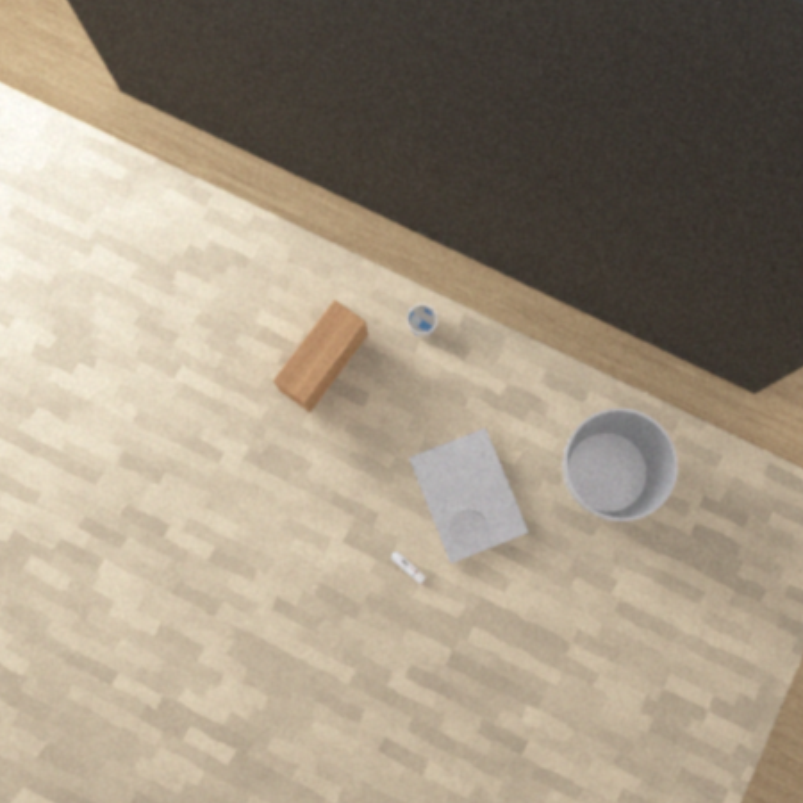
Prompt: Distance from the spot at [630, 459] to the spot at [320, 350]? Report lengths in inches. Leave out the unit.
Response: 14.8

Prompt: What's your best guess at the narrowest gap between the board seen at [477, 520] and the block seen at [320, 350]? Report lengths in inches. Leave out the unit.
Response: 4.9

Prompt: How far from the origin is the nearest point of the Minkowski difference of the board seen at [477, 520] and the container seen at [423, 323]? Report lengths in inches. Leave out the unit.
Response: 4.9

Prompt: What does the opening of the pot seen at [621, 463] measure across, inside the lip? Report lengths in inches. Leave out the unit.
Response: 4.5

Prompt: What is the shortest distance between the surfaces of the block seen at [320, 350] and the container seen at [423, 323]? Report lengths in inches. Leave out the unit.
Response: 1.8

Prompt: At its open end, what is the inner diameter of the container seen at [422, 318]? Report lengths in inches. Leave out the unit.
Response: 1.3

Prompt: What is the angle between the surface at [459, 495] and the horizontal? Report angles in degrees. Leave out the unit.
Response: 0

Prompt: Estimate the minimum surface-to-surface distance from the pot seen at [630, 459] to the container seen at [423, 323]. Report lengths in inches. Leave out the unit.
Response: 7.9

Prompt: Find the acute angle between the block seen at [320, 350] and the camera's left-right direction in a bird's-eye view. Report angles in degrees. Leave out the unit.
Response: 54

